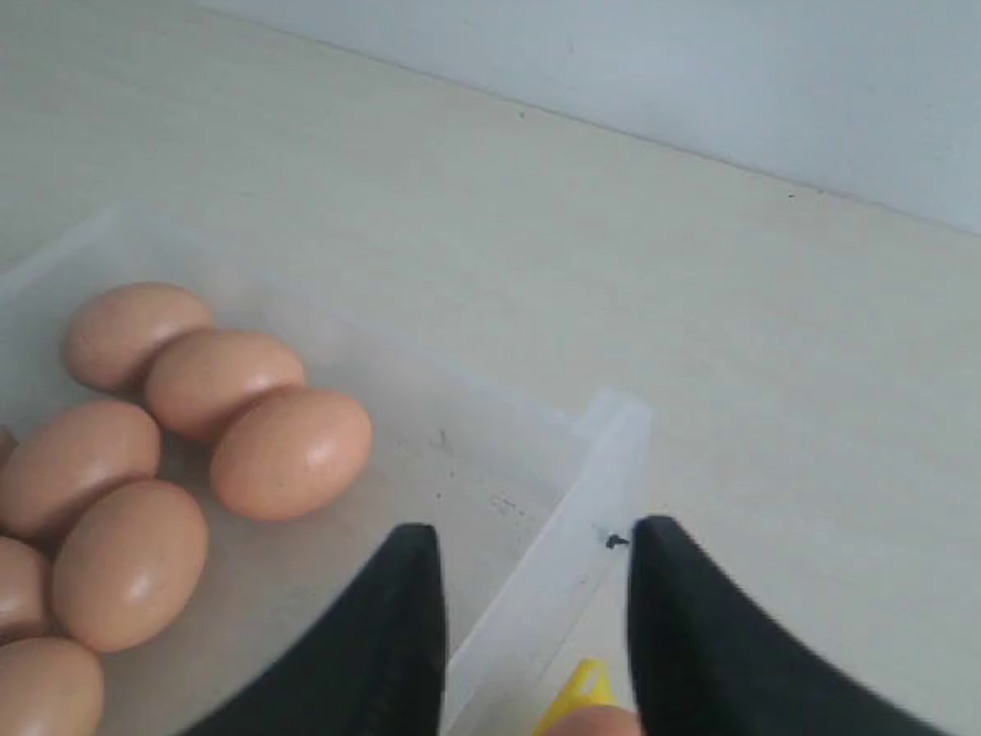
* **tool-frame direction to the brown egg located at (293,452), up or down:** down
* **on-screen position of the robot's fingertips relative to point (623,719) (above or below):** above
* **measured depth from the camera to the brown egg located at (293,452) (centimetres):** 27.7
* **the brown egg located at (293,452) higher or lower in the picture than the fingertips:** higher
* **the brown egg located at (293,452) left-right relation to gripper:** left
